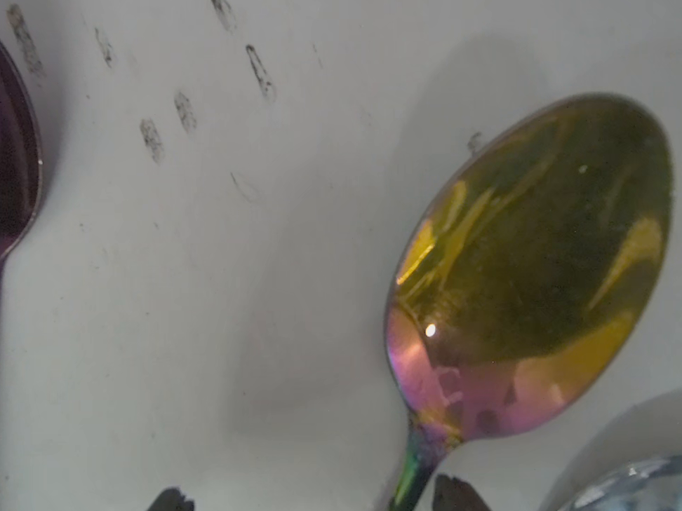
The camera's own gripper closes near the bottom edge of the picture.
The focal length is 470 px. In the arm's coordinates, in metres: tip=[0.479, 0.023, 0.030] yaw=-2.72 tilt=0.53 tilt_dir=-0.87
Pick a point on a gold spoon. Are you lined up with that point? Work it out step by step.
Gold spoon: pixel (527, 275)
Spot straight below the gripper: (307, 464)
Error right in the picture: about 0.042 m
Error up in the picture: about 0.043 m
Picture right, in the arm's axes = (cos(yaw), sin(yaw)) = (cos(-2.72), sin(-2.72)) = (-0.912, -0.409)
Picture up, in the arm's axes = (-sin(yaw), cos(yaw)) = (0.409, -0.912)
Move = error right * picture right + error up * picture up = 0.042 * (-0.912, -0.409) + 0.043 * (0.409, -0.912) = (-0.021, -0.056) m
New position = tip + move = (0.479, 0.023) + (-0.021, -0.056) = (0.458, -0.033) m
Distance to move = sqrt((-0.021)^2 + (-0.056)^2) = 0.060 m
Lined up (within 0.02 m)? 0.060 >= 0.02, so no
